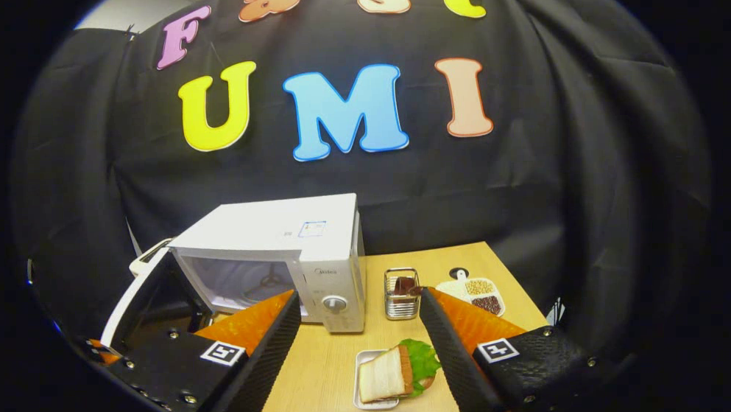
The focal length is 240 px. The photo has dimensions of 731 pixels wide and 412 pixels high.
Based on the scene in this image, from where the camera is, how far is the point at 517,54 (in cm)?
53.7

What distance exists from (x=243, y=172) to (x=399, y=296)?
592 millimetres

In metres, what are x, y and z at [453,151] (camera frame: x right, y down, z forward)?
(0.273, -0.187, 0.672)

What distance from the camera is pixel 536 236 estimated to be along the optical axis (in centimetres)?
68.9

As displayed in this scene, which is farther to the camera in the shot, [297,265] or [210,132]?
[210,132]

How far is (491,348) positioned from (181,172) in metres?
0.913

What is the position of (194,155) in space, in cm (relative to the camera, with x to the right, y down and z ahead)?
(-56.9, -18.4, 61.8)

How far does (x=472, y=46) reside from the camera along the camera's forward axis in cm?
55.5

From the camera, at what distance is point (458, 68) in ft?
1.923

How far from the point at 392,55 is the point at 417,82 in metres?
0.122

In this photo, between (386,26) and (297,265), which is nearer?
(297,265)

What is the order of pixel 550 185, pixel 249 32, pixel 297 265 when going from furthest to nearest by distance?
pixel 550 185 → pixel 249 32 → pixel 297 265

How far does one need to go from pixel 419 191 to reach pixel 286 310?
0.635 meters

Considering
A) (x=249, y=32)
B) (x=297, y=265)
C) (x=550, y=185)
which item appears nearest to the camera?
(x=297, y=265)

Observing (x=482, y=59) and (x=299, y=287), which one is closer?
(x=299, y=287)

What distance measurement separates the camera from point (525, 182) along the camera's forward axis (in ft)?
2.217

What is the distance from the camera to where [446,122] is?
0.645 m

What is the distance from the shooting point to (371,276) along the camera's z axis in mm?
635

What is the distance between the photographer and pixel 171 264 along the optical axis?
378 millimetres

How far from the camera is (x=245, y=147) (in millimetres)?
632

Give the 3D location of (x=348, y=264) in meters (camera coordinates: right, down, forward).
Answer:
(-0.026, 0.105, 0.358)

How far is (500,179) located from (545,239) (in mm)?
321

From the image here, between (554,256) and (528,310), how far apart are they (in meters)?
0.446
